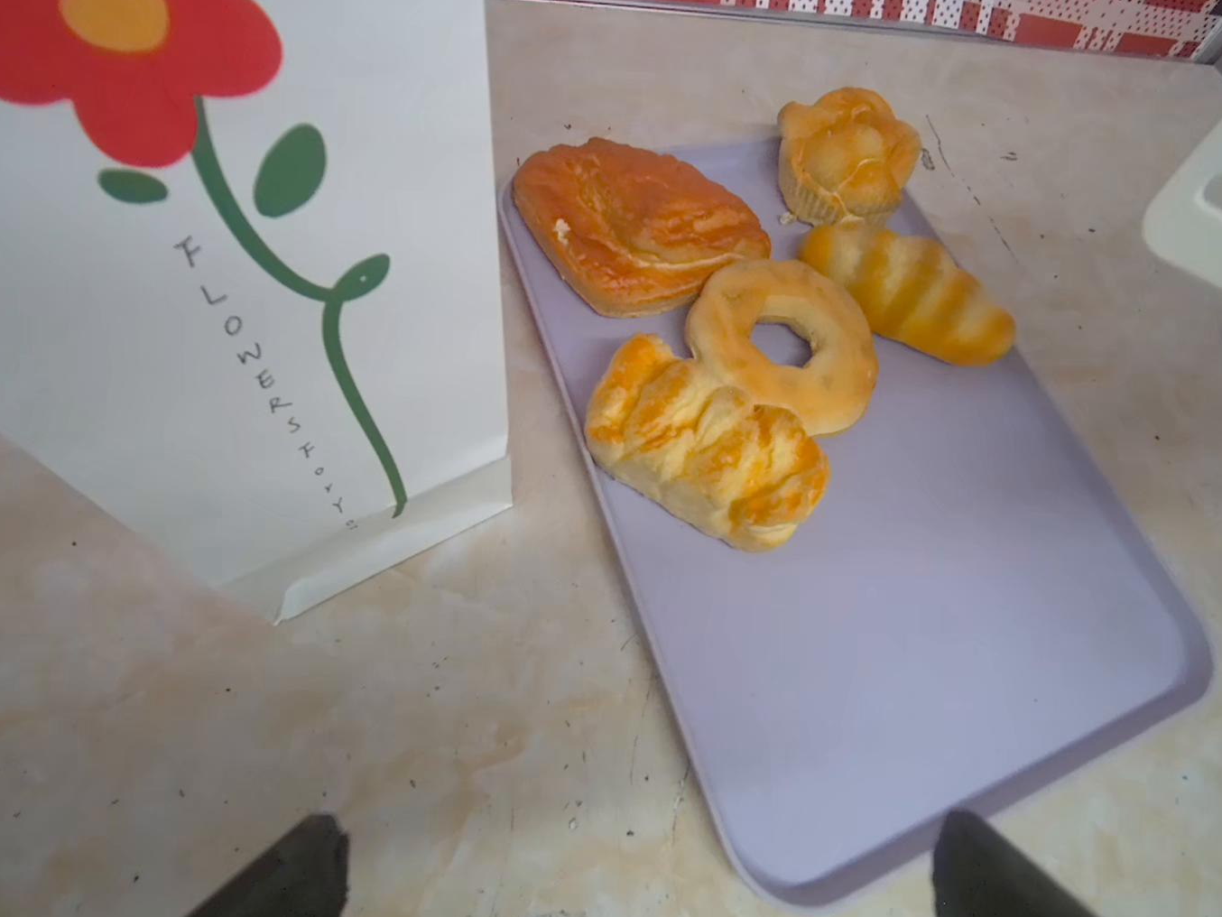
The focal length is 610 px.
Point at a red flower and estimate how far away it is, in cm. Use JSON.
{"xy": [124, 42], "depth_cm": 8.7}
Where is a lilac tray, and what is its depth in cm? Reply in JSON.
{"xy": [900, 666], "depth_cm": 27.8}
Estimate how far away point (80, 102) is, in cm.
8.9
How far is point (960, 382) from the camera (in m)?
0.35
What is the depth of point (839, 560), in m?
0.29
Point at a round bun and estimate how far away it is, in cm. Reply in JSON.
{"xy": [762, 291], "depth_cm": 32.4}
